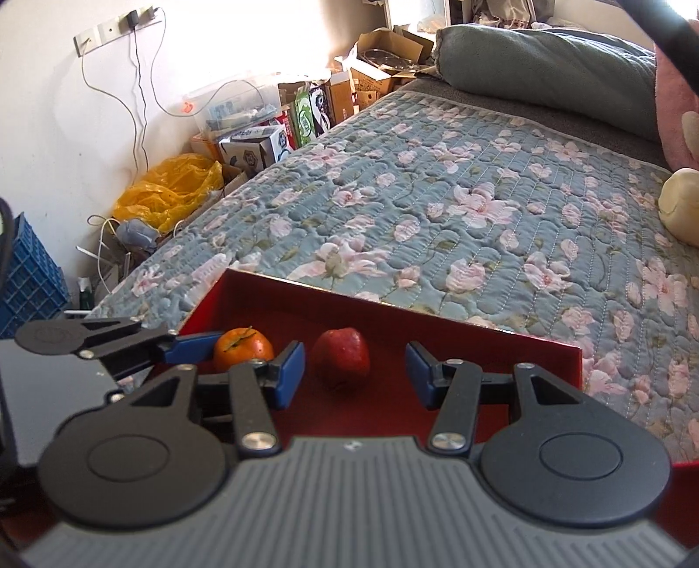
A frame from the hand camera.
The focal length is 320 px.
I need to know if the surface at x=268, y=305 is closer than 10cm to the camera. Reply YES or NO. NO
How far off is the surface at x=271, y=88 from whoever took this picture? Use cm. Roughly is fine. Looks like 101cm.
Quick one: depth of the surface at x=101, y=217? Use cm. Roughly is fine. 86cm or so.
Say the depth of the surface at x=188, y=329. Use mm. About 195mm from the camera.
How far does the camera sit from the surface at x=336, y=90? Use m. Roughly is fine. Maybe 1.34m.
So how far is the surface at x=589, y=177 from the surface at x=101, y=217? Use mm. Just about 1293mm.
